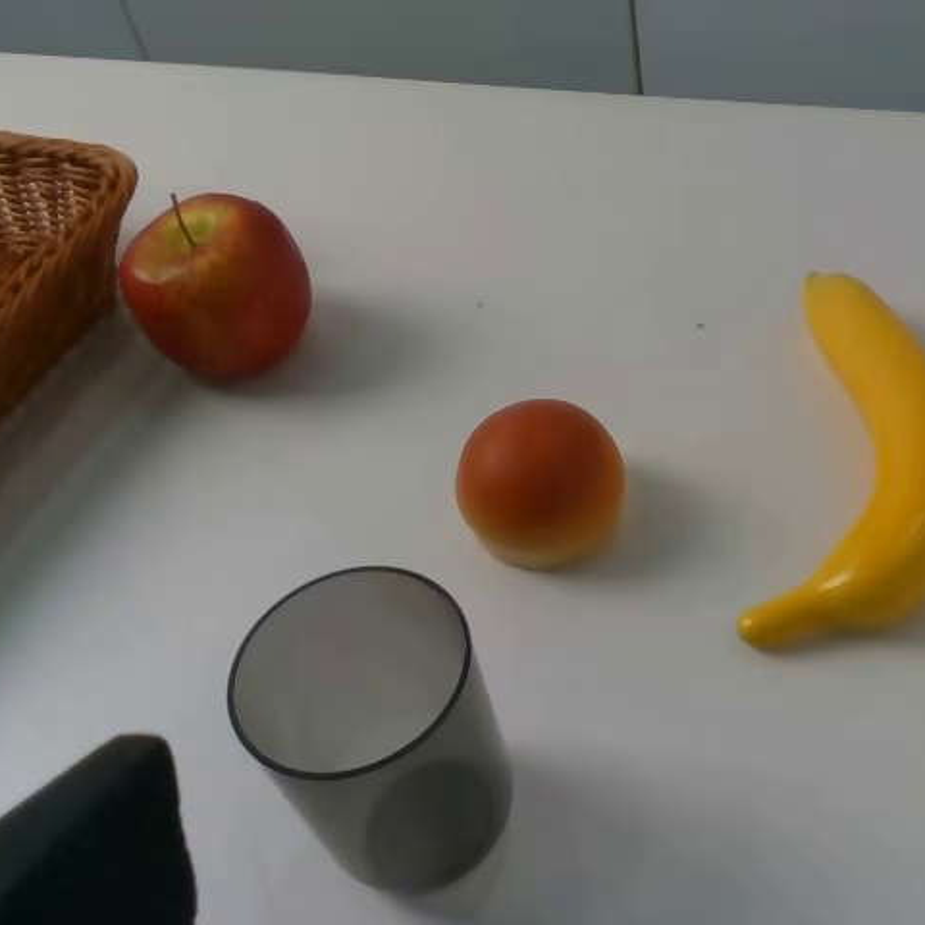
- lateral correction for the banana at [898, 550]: Right
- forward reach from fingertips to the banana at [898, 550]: 27.6 cm
